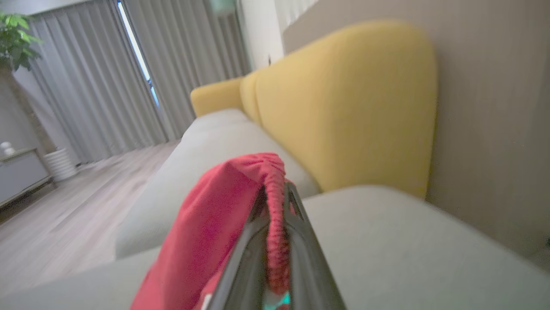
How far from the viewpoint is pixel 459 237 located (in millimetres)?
274

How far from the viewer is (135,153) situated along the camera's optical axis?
10.031ft

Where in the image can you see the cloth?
(215, 224)

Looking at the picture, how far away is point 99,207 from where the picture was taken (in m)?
1.546

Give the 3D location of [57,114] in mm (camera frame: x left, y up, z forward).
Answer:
(3099, 826, 2880)

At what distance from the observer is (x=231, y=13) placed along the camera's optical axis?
9.803ft

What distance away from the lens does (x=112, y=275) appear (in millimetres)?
335

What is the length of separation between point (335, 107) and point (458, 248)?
339 millimetres

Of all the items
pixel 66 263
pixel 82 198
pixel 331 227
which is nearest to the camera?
pixel 331 227

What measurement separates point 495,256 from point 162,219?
61.3 cm

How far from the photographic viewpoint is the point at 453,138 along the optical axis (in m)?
0.523

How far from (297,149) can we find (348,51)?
0.359m

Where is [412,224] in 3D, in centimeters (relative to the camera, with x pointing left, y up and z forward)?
(-20.0, -7.6, 30.6)

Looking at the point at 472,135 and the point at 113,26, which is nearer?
the point at 472,135

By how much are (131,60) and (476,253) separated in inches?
151.58

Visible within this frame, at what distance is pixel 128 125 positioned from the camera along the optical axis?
315.8 centimetres

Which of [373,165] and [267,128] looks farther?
[267,128]

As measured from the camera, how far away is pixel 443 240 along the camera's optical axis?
271mm
